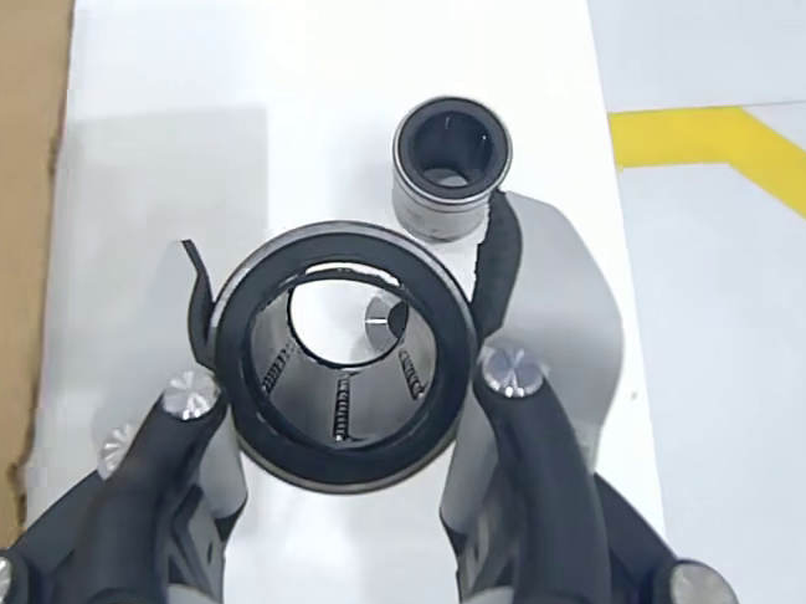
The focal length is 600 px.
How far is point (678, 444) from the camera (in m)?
0.83
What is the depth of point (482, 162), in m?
0.27
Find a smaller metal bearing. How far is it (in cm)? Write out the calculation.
Location: (441, 164)
Endpoints: (393, 170), (507, 170)
Size in pixels = 507 − 393 = 114 px
Actual size ≈ 4.9 cm
Depth = focal length × actual size / size in pixels = 600 × 4.9 / 114 = 25.8 cm
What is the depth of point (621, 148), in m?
0.96
